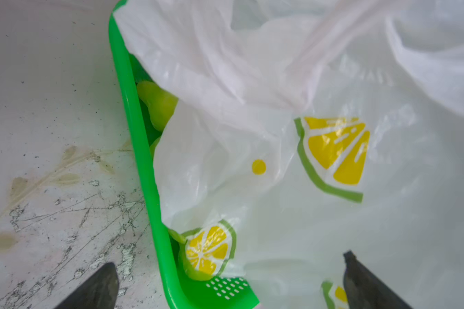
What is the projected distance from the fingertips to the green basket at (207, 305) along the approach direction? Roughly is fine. 92 millimetres
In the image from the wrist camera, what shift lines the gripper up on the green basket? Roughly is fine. 27 millimetres left and 178 millimetres down
